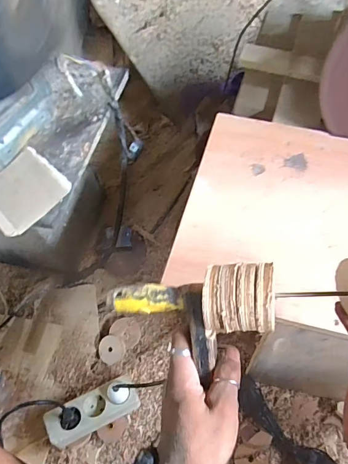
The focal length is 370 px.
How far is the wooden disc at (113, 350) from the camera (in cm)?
70.5
